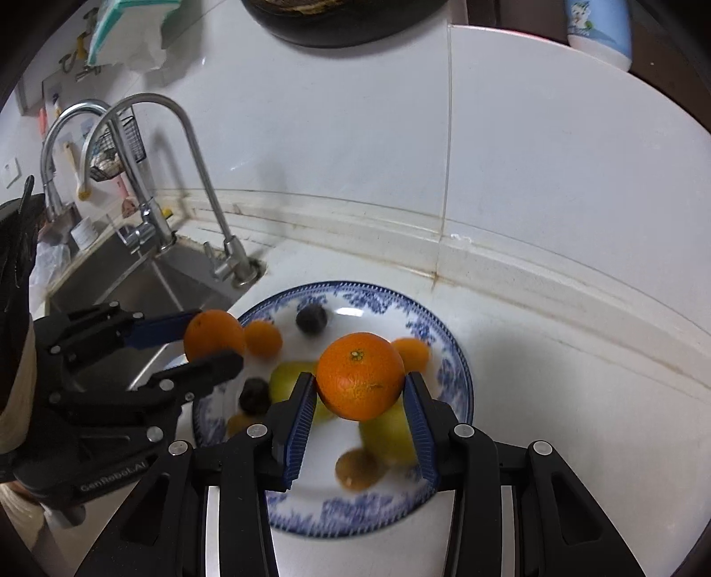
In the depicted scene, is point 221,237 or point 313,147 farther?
point 221,237

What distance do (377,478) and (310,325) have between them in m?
0.134

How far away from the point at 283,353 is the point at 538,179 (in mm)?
262

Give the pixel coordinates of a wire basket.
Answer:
(116, 147)

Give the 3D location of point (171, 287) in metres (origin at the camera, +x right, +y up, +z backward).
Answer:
(-0.291, 0.028, -0.352)

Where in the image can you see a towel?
[129, 35]

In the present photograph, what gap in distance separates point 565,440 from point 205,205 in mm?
604

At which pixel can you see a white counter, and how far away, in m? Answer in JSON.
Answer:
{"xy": [555, 399], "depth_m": 0.175}

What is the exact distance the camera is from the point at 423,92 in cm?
16.9

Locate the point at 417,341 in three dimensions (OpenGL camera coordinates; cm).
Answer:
(4.3, -2.6, -19.9)

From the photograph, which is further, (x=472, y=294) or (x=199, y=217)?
(x=199, y=217)

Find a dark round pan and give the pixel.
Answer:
(342, 22)

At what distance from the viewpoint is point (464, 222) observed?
9.41 inches

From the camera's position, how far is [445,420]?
8.3 cm

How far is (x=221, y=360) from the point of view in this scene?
4.94 inches

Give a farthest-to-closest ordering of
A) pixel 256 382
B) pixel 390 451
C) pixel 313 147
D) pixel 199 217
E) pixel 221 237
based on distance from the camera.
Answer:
pixel 199 217, pixel 221 237, pixel 313 147, pixel 256 382, pixel 390 451

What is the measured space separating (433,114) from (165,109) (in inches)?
18.74

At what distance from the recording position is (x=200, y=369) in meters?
0.114

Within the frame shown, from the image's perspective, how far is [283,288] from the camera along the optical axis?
0.969ft

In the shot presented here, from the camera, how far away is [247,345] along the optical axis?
21.4 centimetres

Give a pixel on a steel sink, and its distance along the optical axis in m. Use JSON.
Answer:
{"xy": [147, 284], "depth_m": 0.371}

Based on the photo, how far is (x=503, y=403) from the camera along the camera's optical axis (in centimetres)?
18.4
